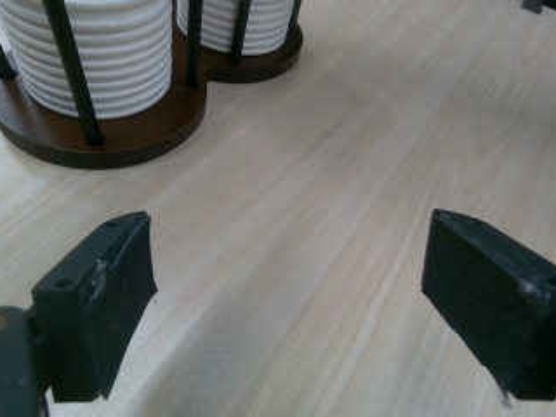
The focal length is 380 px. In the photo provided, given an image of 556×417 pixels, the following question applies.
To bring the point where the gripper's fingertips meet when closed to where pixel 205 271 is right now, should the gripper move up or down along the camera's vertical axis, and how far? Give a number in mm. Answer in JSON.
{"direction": "down", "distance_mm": 19}

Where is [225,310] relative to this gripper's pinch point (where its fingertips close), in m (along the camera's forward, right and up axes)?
(0.028, -0.022, -0.032)

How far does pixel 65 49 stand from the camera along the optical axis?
0.124 m

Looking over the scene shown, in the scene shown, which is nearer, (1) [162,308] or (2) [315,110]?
(1) [162,308]

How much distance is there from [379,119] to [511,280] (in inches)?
7.35

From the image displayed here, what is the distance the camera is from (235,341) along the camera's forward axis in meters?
0.135

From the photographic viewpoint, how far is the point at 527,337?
0.066m

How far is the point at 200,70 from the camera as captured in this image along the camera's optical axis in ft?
0.698

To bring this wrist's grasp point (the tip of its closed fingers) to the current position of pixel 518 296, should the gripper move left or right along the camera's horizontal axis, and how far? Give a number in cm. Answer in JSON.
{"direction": "right", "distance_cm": 3.9}

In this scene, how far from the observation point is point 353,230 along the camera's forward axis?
18.0cm

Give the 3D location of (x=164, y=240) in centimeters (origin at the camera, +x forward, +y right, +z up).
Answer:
(15.3, -4.7, -1.3)

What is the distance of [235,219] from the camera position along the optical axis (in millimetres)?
167

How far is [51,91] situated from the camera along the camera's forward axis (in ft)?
0.521

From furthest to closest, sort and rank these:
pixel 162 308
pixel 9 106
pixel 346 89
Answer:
pixel 346 89 > pixel 9 106 > pixel 162 308

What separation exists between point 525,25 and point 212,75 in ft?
1.226

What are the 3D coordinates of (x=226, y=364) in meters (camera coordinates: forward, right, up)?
(0.129, -0.018, -0.054)

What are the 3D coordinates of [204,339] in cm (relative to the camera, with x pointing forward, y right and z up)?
(13.2, -2.6, -4.7)

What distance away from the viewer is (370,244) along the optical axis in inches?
6.96

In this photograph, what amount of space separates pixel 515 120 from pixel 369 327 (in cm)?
21.6

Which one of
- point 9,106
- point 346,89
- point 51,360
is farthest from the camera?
point 346,89

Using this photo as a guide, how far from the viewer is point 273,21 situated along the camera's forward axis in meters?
0.221

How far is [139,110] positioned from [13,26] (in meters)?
0.059

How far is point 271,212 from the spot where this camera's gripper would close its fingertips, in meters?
0.062

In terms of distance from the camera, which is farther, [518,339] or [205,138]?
[205,138]

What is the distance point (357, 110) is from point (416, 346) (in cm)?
14.7

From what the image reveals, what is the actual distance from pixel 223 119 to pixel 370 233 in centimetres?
9.9

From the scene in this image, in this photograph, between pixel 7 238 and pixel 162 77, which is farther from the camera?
pixel 162 77
